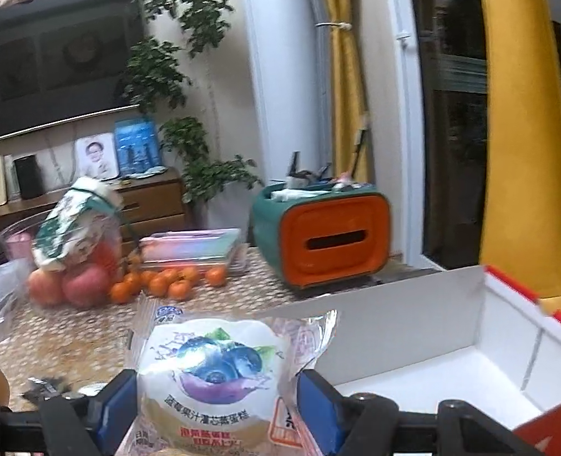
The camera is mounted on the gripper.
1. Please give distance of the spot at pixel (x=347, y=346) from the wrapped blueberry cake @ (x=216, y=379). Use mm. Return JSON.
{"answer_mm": 300}
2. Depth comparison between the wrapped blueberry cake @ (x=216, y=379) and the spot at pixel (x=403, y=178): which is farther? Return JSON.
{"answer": "spot at pixel (x=403, y=178)"}
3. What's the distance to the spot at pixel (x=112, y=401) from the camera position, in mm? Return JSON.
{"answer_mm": 97}
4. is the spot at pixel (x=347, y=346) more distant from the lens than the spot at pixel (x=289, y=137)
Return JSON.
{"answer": false}
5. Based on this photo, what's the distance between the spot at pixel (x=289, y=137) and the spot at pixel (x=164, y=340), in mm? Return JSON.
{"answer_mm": 1685}
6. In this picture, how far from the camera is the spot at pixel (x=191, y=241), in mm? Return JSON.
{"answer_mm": 738}
